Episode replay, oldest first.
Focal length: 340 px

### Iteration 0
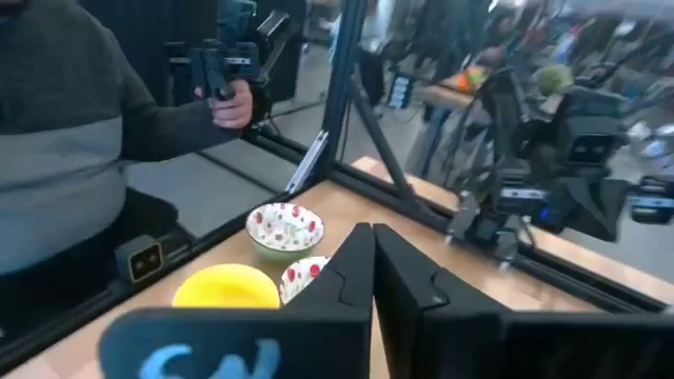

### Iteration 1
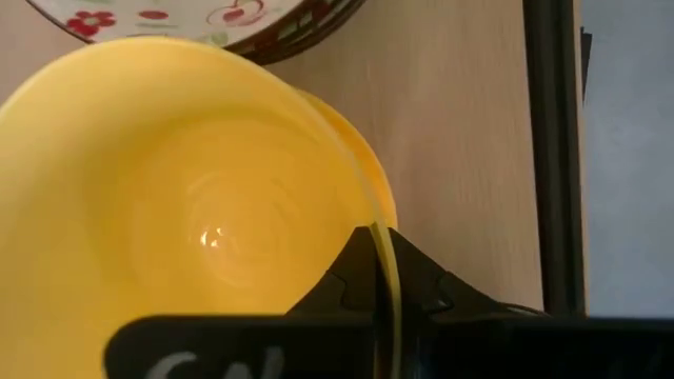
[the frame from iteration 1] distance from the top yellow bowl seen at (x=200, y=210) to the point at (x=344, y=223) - 7.2cm
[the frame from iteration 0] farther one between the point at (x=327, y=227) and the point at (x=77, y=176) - the point at (x=327, y=227)
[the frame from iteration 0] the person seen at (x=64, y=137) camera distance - 46.7cm
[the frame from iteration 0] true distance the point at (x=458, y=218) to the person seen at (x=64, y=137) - 68.2cm
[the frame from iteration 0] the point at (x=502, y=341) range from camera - 3.6cm
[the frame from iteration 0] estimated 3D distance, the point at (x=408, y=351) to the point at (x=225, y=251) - 57.8cm
